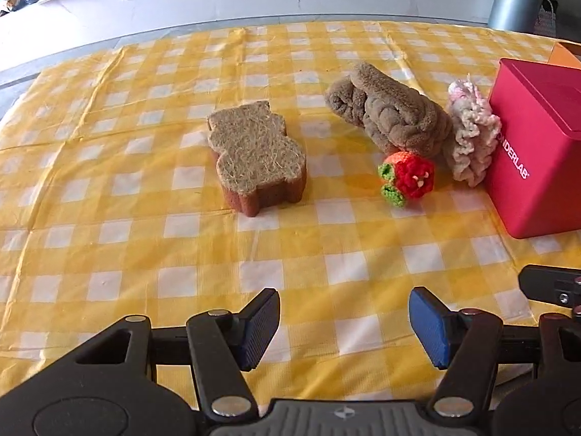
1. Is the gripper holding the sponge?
No, it's holding nothing.
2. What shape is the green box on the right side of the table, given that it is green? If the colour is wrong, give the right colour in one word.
Red
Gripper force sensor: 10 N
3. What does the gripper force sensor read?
10 N
4. I want to know how far the bear-shaped sponge at pixel column 257, row 155 is from the camera. Reply in plain English.
Maybe 13 inches.
5. Do you know how wide the small red crochet flower at pixel column 406, row 176 is? Reply in plain English.
Approximately 2 inches.
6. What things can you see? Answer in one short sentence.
A sponge, a brown fuzzy bundle, a crocheted flower, a pale ruffled item and a box sit on a checked tablecloth, with a black gripper in front.
7. Could you estimate how far the pink ruffled scrunchie at pixel column 472, row 139 is from the camera? Reply in plain English.
About 13 inches from the camera.
